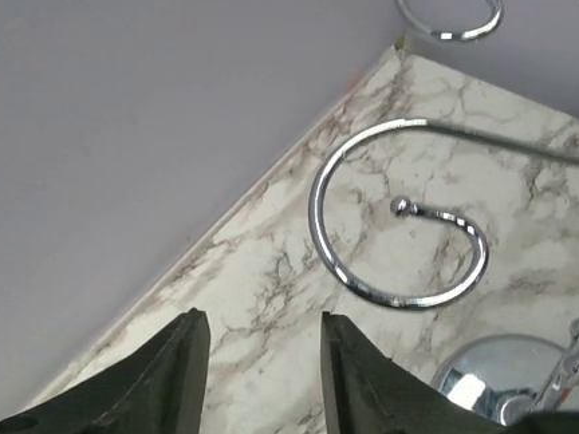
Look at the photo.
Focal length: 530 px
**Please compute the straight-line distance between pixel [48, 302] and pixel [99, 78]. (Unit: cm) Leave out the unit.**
19.8

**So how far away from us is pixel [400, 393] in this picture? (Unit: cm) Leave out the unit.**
8.5

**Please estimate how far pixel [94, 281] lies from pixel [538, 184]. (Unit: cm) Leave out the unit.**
44.4

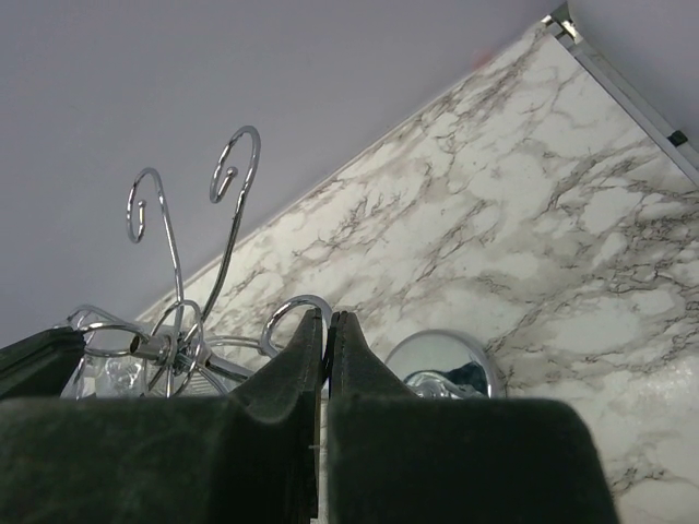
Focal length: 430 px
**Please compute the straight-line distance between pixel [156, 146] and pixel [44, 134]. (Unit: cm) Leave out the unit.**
12.8

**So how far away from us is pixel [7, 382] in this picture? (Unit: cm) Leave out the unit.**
17.8

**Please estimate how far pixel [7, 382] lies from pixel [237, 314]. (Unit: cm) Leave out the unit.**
53.6

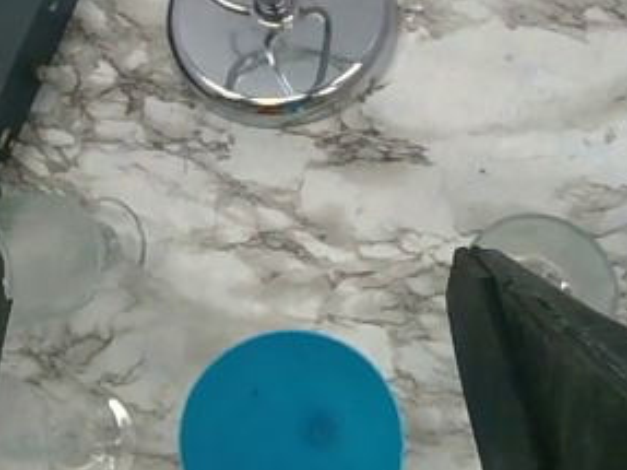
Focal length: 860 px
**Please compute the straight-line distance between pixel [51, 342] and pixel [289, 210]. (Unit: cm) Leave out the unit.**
16.5

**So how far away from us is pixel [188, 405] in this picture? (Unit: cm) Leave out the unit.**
33.4

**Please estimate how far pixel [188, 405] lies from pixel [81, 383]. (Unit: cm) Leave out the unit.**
19.9

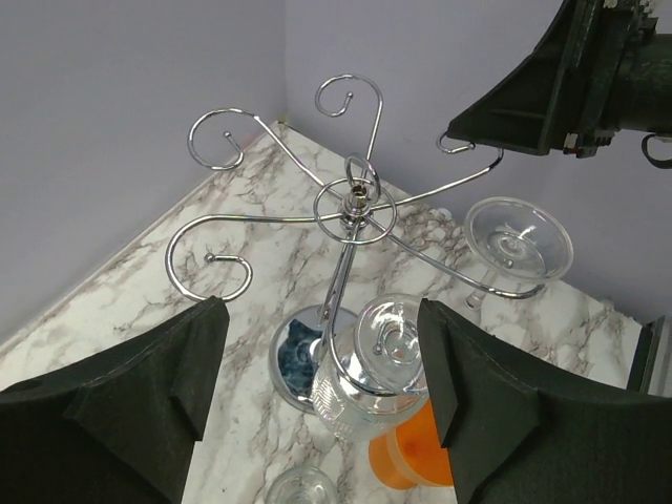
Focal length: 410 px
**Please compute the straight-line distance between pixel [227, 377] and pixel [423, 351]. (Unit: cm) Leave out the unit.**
44.1

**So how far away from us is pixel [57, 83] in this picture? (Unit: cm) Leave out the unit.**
41.6

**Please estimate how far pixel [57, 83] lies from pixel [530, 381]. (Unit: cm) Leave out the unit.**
51.1

